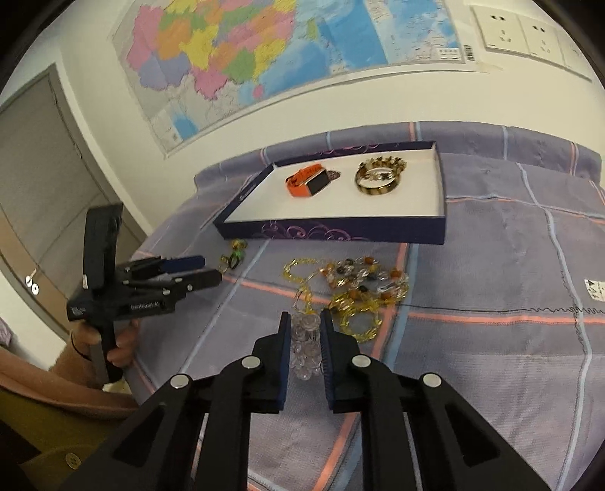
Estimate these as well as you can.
Tell me how far into the scene the surface at 324,117 sits, measured from the camera. 0.393 meters.
Where along the depth axis is the surface at 230,117, counting from the camera? 0.474 meters.
Camera-to-surface at 318,304 range? 0.192 meters.
Which is the closer of the two, the surface at 466,388 or the surface at 174,106? The surface at 466,388.
